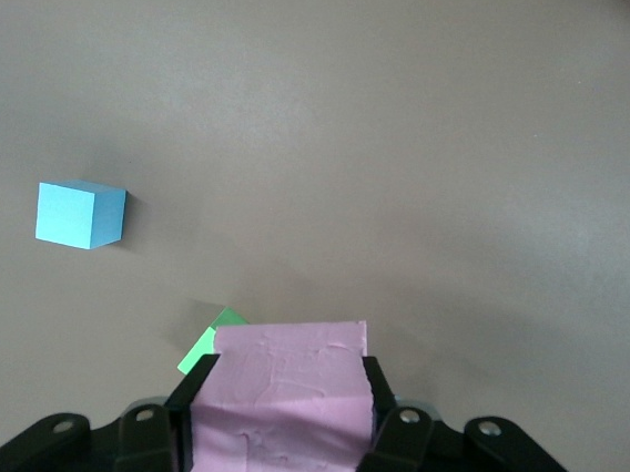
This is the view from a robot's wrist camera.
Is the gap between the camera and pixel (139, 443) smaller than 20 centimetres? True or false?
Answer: True.
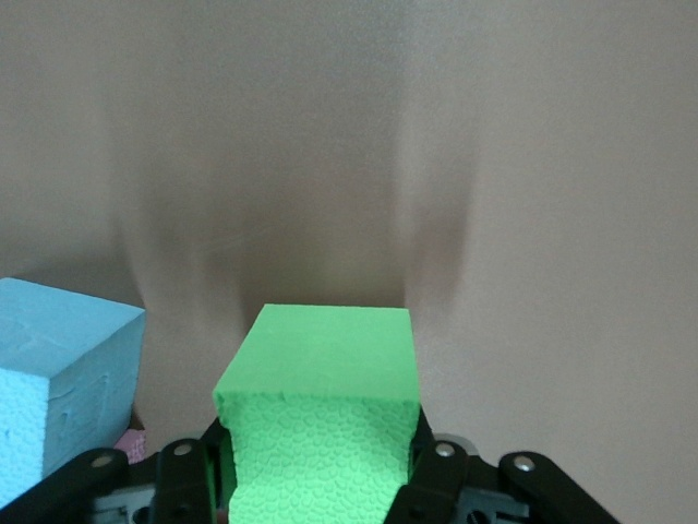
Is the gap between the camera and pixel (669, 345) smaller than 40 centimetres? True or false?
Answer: True.
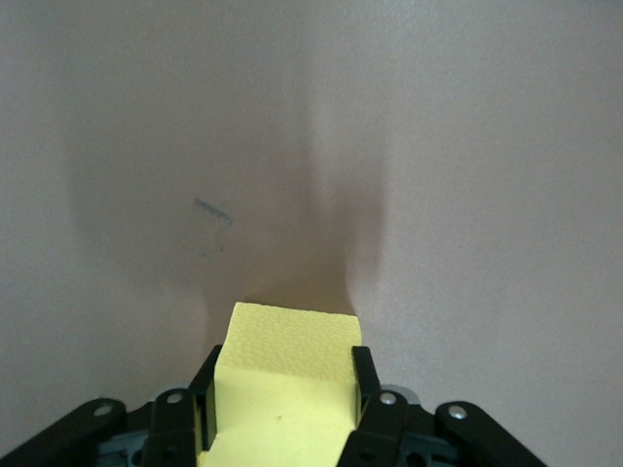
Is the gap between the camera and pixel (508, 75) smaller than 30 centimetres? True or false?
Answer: True.
